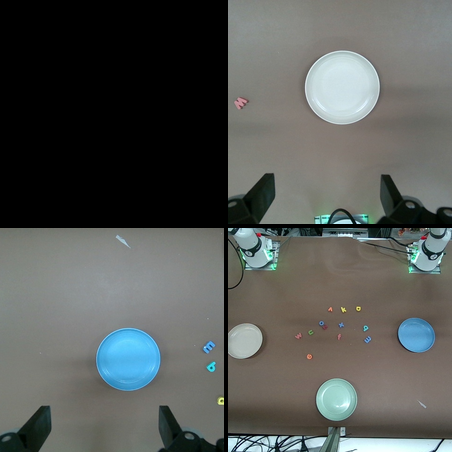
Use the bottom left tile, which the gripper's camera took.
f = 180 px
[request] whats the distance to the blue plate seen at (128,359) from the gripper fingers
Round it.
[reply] around 17 in
